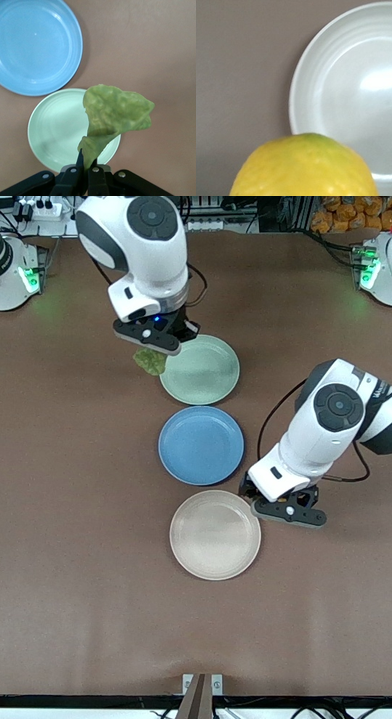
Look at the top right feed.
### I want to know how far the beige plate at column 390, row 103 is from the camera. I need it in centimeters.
27.2 cm

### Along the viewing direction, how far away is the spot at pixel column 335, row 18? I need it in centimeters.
28.1 cm

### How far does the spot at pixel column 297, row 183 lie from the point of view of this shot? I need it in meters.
0.107 m

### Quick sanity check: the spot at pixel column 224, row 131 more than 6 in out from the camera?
yes

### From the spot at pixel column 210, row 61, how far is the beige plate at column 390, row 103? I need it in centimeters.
17.9 cm

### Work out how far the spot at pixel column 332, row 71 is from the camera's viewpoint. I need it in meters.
0.270 m

